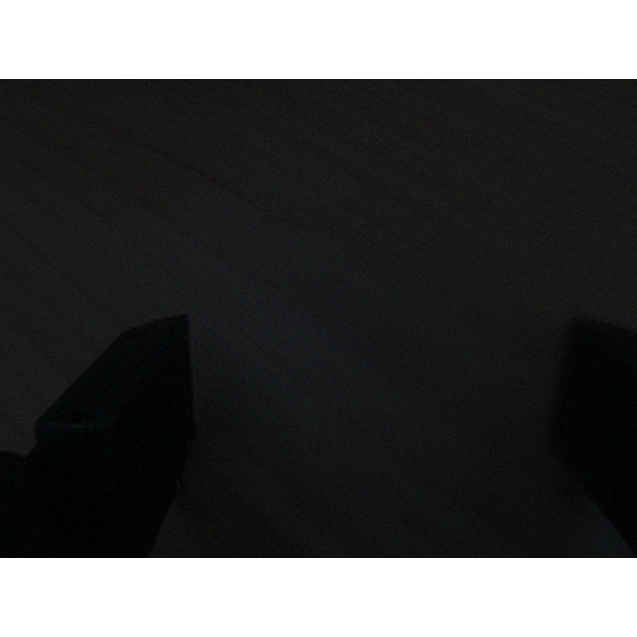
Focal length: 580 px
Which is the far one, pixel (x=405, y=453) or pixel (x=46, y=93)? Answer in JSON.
{"answer": "pixel (x=46, y=93)"}
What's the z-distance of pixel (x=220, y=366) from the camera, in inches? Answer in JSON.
{"answer_in": 4.4}
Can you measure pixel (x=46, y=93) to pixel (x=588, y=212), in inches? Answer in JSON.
{"answer_in": 5.5}
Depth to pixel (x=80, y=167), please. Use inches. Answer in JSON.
{"answer_in": 5.5}
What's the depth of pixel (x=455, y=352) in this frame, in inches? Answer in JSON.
{"answer_in": 4.4}
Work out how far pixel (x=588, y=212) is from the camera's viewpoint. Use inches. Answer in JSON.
{"answer_in": 5.1}
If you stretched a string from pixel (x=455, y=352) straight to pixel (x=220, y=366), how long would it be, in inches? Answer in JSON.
{"answer_in": 1.8}
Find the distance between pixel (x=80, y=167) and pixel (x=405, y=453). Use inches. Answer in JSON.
{"answer_in": 4.0}
